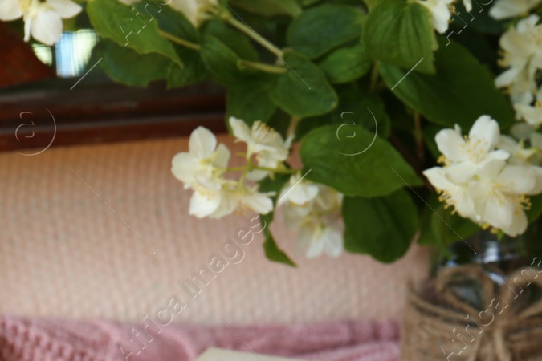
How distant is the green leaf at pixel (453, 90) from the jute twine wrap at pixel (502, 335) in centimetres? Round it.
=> about 15 centimetres
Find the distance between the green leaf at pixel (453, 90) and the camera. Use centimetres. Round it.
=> about 89 centimetres
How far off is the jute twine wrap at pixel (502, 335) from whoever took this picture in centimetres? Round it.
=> about 97 centimetres
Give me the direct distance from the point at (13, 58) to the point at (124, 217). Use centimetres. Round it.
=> about 12 centimetres
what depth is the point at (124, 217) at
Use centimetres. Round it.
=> about 112 centimetres
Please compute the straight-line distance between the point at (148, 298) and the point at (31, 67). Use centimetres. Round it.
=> about 17 centimetres
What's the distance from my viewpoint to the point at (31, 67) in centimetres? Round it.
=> about 108 centimetres
